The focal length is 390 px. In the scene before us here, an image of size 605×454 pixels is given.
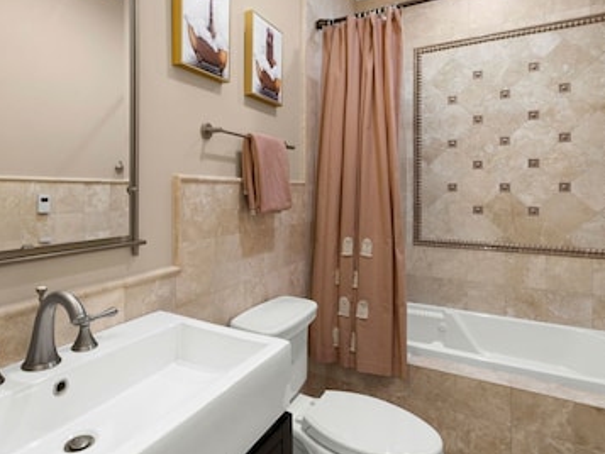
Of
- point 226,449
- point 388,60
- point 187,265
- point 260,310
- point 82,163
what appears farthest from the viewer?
point 388,60

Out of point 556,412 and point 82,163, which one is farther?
point 556,412

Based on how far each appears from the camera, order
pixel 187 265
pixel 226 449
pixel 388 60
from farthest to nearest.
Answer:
1. pixel 388 60
2. pixel 187 265
3. pixel 226 449

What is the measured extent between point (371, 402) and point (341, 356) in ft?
1.83

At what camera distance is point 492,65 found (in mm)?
2444

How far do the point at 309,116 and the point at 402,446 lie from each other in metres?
1.54

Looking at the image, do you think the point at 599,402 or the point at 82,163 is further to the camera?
the point at 599,402

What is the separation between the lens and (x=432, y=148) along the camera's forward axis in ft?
8.58

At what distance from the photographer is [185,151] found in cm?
127

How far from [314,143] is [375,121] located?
36 centimetres

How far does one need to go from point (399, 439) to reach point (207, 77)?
4.49 feet

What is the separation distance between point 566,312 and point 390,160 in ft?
4.53

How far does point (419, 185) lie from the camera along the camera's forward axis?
2665mm

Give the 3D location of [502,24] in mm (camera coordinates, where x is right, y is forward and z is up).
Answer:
(1180, 2412, 1232)

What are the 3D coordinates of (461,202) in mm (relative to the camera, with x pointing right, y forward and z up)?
(980, 2577, 171)

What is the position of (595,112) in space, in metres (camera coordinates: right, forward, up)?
(1.57, 2.26, 0.64)

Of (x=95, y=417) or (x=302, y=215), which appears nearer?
(x=95, y=417)

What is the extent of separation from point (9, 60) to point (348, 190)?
1.56m

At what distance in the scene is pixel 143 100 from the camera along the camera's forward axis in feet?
3.62

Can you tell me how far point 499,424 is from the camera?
1815 millimetres

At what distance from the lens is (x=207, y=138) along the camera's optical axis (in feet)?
4.48

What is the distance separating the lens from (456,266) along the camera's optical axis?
2.62 m

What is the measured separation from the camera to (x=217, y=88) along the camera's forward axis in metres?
1.41
